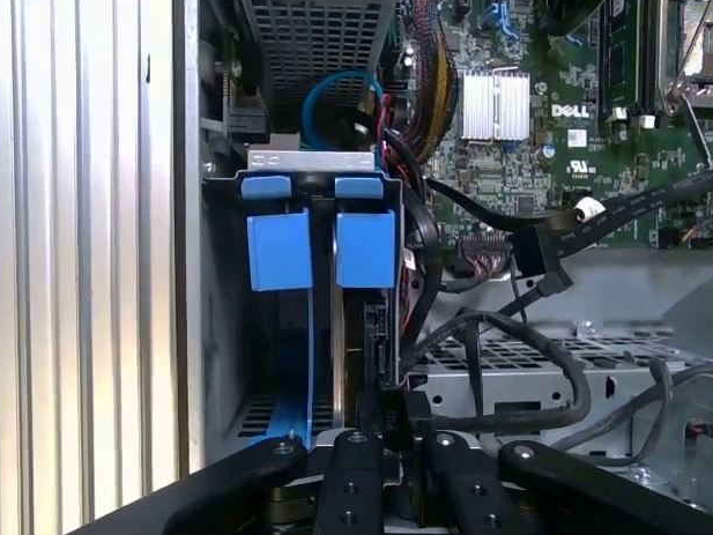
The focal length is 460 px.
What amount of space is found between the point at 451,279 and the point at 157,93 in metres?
0.23

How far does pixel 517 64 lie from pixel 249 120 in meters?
0.21

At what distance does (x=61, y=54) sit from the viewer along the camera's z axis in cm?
29.6

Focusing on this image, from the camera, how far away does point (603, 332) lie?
1.060ft

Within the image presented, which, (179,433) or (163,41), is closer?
(179,433)

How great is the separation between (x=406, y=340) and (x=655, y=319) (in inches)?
8.64

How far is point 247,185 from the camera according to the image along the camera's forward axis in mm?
153

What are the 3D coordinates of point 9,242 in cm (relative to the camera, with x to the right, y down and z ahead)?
(-22.8, -1.7, 29.6)

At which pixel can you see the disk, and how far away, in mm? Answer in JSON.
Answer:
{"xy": [365, 252], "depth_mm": 160}

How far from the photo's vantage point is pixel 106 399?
0.30 metres

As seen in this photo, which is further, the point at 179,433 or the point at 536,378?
the point at 536,378

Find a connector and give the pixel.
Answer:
[539,247]

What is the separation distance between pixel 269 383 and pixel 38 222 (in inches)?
7.35

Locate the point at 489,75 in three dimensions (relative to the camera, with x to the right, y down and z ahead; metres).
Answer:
(0.085, -0.123, 0.293)

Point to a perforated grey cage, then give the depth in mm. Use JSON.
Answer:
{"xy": [319, 45], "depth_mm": 185}

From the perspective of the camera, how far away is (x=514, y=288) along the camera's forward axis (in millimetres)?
289

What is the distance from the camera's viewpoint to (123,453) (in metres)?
0.30

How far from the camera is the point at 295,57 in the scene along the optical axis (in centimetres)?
19.6

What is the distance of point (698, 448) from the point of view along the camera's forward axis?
0.613ft

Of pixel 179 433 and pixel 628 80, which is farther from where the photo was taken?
pixel 628 80
